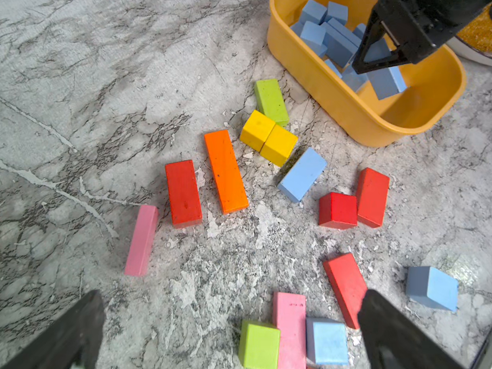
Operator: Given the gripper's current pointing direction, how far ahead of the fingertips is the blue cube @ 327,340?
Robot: 7.3 cm
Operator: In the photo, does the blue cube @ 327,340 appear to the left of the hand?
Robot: no
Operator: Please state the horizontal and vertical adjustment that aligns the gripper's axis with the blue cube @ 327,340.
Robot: 8.5 cm right, 15.1 cm down
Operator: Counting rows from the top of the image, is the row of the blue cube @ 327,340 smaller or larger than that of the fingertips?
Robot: larger
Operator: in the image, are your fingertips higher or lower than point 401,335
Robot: higher
